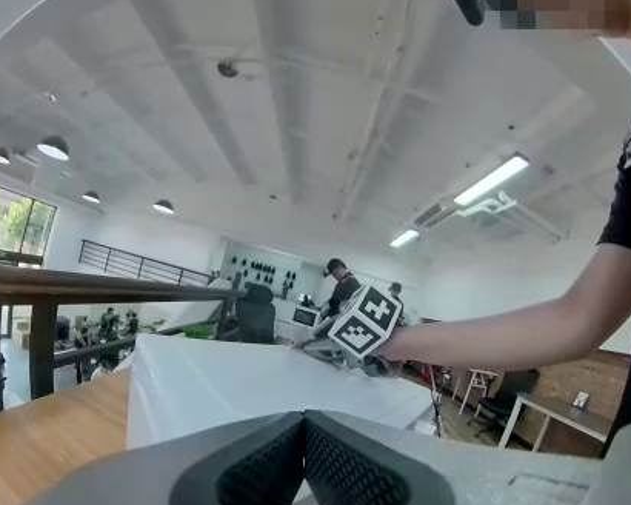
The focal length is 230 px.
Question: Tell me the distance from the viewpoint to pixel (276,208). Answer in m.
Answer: I'd estimate 6.035 m.

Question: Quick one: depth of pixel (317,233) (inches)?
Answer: About 233.0 in.

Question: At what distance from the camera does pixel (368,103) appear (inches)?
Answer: That's 109.3 in.

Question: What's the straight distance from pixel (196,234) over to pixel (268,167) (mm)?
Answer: I'd say 2715 mm.

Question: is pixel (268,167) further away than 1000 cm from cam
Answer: no

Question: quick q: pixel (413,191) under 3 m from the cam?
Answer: no

